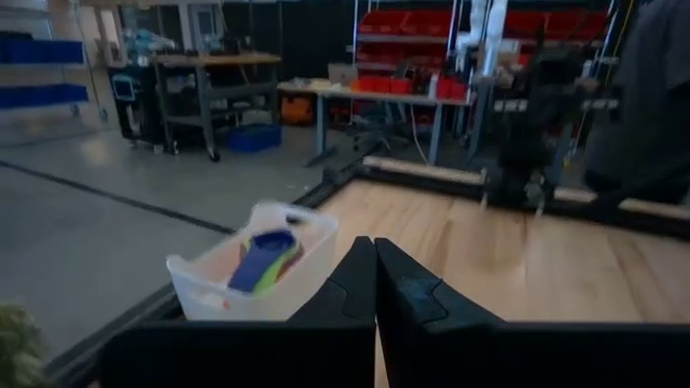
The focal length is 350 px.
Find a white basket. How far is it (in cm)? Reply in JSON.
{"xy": [211, 302], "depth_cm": 36.4}
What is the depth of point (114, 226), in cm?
237.1
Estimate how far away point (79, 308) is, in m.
1.634
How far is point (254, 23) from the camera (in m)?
4.230
